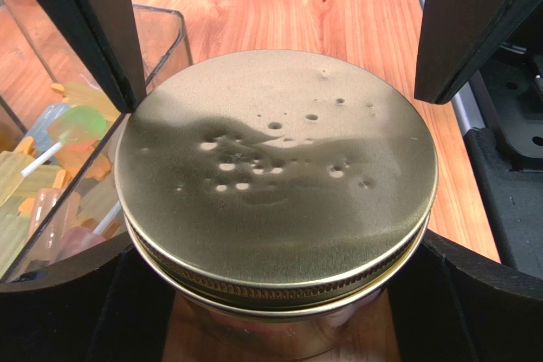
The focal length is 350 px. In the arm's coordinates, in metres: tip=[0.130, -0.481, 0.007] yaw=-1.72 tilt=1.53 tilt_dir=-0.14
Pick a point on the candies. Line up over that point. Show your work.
Candies: at (2, 187)
Spot straight below the gripper: (282, 215)
Offset right in the image: about -0.121 m
Offset up in the image: about 0.008 m
Image right, in the arm's axes = (cos(yaw), sin(yaw)) = (cos(-1.72), sin(-1.72)) = (-0.149, -0.989)
Image up, in the arm's axes = (-sin(yaw), cos(yaw)) = (0.989, -0.149)
Move = offset right * image right + offset up * image up = -0.121 * (-0.149, -0.989) + 0.008 * (0.989, -0.149) = (0.026, 0.118) m
Goal = tip + move = (0.130, -0.481) + (0.026, 0.118) = (0.156, -0.363) m
Length of the move = sqrt(0.026^2 + 0.118^2) = 0.121 m
Already lined up (within 0.02 m)? 0.121 >= 0.02, so no
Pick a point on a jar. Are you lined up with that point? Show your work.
Jar: at (275, 341)
Spot straight below the gripper: (282, 215)
Offset right in the image: about -0.001 m
Offset up in the image: about -0.054 m
Image right, in the arm's axes = (cos(yaw), sin(yaw)) = (cos(-1.72), sin(-1.72)) = (-0.149, -0.989)
Image up, in the arm's axes = (-sin(yaw), cos(yaw)) = (0.989, -0.149)
Move = offset right * image right + offset up * image up = -0.001 * (-0.149, -0.989) + (-0.054) * (0.989, -0.149) = (-0.053, 0.009) m
Goal = tip + move = (0.130, -0.481) + (-0.053, 0.009) = (0.077, -0.472) m
Length of the move = sqrt((-0.053)^2 + 0.009^2) = 0.054 m
Lined up (within 0.02 m)? 0.054 >= 0.02, so no
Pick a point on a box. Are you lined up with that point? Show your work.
Box: at (165, 37)
Spot straight below the gripper: (282, 215)
Offset right in the image: about -0.046 m
Offset up in the image: about 0.050 m
Image right, in the arm's axes = (cos(yaw), sin(yaw)) = (cos(-1.72), sin(-1.72)) = (-0.149, -0.989)
Image up, in the arm's axes = (-sin(yaw), cos(yaw)) = (0.989, -0.149)
Move = offset right * image right + offset up * image up = -0.046 * (-0.149, -0.989) + 0.050 * (0.989, -0.149) = (0.056, 0.038) m
Goal = tip + move = (0.130, -0.481) + (0.056, 0.038) = (0.186, -0.443) m
Length of the move = sqrt(0.056^2 + 0.038^2) = 0.068 m
Lined up (within 0.02 m)? 0.068 >= 0.02, so no
